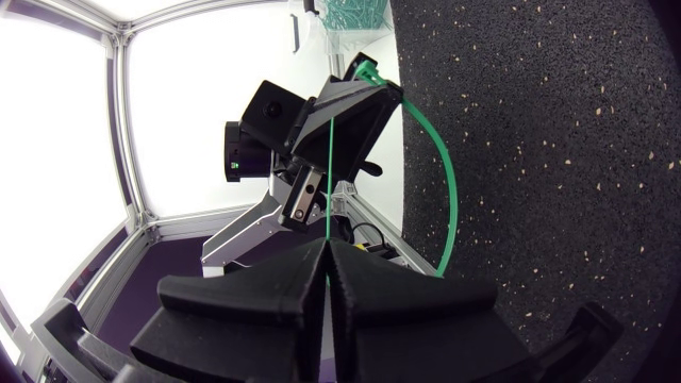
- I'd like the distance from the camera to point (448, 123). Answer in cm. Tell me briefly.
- The distance between the lens and point (448, 123) is 30.8 cm.
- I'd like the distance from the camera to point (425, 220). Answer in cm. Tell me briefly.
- The distance between the lens and point (425, 220) is 40.8 cm.
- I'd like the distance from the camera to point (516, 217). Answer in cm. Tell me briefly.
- The distance between the lens and point (516, 217) is 21.1 cm.
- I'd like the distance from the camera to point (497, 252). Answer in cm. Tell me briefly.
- The distance between the lens and point (497, 252) is 24.2 cm.
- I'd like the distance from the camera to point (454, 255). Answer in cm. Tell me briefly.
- The distance between the lens and point (454, 255) is 33.0 cm.
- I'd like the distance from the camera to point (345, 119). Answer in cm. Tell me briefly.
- The distance between the lens and point (345, 119) is 13.1 cm.
